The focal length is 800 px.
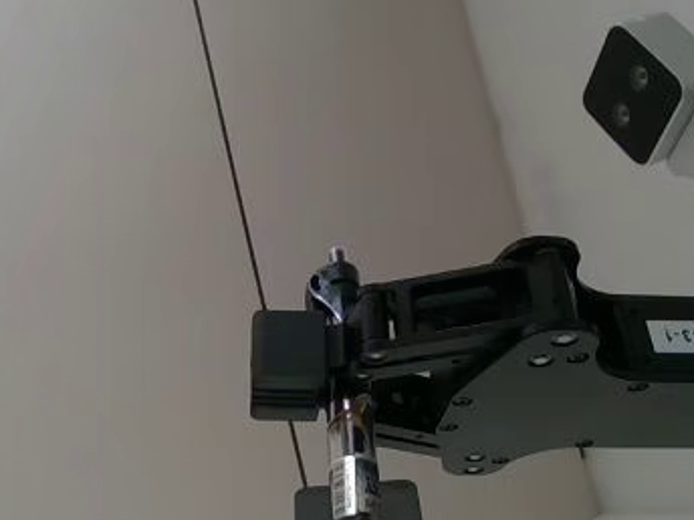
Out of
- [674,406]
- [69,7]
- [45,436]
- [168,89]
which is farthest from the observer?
[168,89]

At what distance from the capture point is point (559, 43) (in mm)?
822

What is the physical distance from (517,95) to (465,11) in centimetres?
13.0

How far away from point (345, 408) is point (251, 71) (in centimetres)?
51.0

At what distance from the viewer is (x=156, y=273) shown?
536 millimetres

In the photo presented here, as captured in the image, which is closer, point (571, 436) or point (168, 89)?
point (571, 436)

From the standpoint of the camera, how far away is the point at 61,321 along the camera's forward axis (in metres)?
0.477

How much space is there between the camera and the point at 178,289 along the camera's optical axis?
54.6 cm

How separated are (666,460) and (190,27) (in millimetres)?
610

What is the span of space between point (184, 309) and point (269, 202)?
0.408 ft

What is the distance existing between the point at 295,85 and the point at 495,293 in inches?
20.37

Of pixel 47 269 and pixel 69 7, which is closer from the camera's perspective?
pixel 47 269

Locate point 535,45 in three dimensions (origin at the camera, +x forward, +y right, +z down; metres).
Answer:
(0.842, 0.199, -0.228)

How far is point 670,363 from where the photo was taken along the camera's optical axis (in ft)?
0.692

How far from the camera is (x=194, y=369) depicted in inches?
21.21

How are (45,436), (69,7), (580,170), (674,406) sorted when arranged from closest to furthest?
(674,406), (45,436), (69,7), (580,170)

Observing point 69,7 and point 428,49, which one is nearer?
point 69,7

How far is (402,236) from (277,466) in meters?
0.259

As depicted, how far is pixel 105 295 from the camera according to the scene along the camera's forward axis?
50.3 centimetres

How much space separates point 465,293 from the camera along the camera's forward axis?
194mm

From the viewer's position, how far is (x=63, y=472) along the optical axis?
17.90 inches

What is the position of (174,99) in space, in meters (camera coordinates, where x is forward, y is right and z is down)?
(0.583, -0.128, -0.119)

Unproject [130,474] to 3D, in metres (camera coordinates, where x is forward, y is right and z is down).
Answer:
(0.486, -0.133, 0.131)
